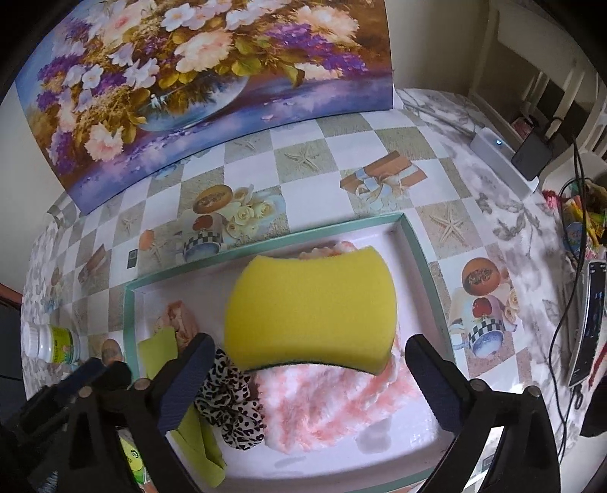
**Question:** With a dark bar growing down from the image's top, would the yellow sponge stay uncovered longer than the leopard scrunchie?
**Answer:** no

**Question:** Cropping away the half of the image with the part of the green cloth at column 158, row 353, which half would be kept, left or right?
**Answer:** right

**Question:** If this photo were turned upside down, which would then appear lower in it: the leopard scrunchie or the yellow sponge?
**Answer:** the yellow sponge

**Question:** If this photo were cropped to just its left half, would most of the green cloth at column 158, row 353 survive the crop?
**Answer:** yes

